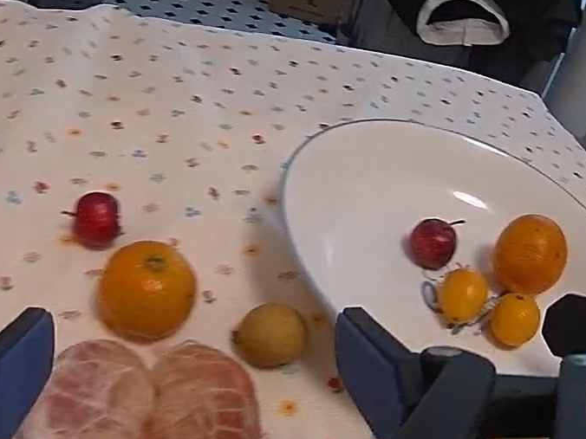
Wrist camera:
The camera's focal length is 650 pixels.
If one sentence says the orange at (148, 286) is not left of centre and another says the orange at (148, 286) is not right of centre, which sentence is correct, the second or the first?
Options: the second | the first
the second
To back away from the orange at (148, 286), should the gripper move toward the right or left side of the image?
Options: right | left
right
